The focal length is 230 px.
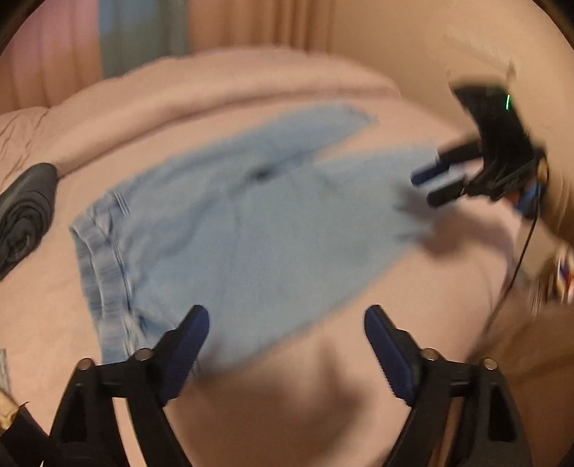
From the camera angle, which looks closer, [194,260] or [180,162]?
[194,260]

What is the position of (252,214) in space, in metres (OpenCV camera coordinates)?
(-0.039, -0.021, 0.255)

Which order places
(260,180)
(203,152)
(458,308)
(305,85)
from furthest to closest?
1. (305,85)
2. (203,152)
3. (260,180)
4. (458,308)

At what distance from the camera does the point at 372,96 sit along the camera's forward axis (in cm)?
64.9

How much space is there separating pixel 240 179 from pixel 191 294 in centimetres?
16.5

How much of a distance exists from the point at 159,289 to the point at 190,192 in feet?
0.447

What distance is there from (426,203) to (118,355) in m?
0.414

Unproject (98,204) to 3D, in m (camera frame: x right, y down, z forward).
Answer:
(-0.252, -0.042, 0.231)

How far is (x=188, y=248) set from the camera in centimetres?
21.9

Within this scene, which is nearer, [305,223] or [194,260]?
[194,260]

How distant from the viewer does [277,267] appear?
0.695ft

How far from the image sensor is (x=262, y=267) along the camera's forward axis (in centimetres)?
21.1

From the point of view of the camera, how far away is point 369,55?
3.297ft

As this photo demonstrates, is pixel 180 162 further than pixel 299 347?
Yes

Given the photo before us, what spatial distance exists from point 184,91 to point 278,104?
236 mm

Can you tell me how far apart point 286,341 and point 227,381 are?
0.057 metres

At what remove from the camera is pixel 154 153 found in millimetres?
355

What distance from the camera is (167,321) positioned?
166mm

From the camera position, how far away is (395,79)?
95.4 cm

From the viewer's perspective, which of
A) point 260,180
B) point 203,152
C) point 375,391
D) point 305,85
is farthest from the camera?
point 305,85

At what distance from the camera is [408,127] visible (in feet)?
1.605

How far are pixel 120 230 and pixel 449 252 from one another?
1.347 feet

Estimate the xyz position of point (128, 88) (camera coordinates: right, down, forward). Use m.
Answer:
(-0.552, -0.516, 0.542)
